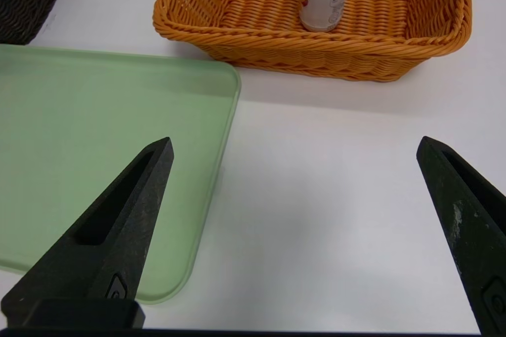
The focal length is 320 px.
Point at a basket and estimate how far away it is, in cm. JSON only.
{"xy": [403, 26], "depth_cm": 37.6}
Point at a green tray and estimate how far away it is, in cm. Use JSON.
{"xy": [58, 111], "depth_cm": 39.1}
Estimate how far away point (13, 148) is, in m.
0.375
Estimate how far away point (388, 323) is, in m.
0.264
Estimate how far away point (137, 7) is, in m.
0.461
